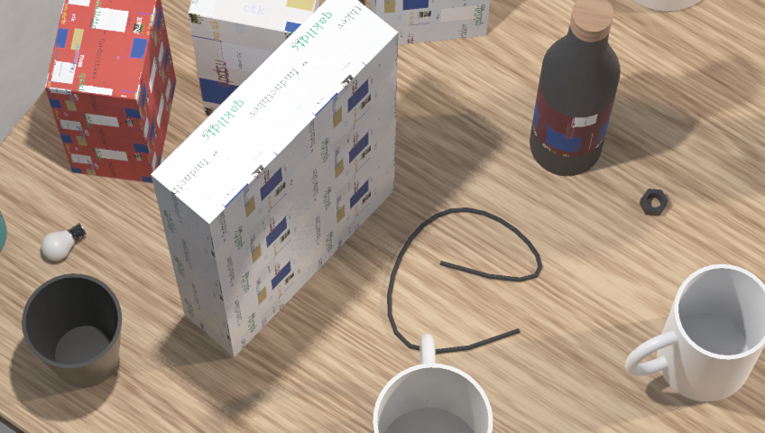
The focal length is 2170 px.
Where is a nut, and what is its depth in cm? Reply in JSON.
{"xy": [659, 197], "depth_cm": 176.0}
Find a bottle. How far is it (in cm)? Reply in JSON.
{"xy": [576, 93], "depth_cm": 163.6}
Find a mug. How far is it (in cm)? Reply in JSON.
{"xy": [714, 325], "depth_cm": 172.1}
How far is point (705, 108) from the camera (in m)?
1.796
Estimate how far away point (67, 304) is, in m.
1.682
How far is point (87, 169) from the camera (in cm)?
175.9
